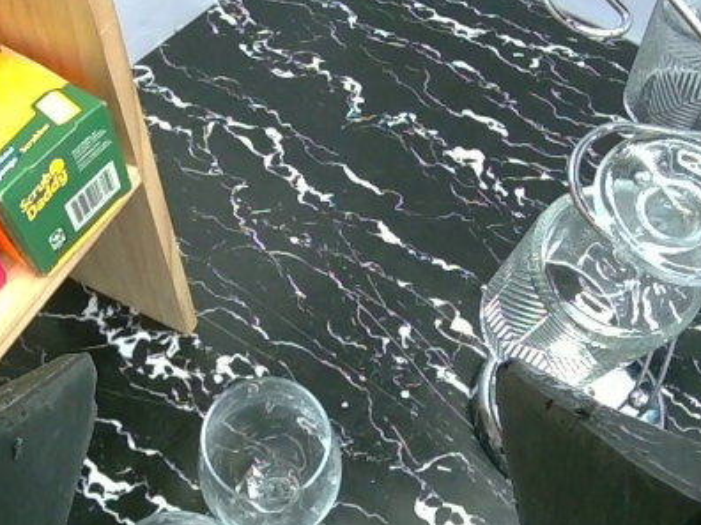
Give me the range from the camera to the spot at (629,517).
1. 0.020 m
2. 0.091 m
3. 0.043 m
2
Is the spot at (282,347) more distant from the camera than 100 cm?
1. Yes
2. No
2
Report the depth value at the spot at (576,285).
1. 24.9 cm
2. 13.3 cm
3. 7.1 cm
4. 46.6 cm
1
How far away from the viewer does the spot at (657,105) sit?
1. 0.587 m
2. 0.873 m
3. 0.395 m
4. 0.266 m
3
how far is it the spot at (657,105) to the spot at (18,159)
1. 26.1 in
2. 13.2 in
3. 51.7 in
2
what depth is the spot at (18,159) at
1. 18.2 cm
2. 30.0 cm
2
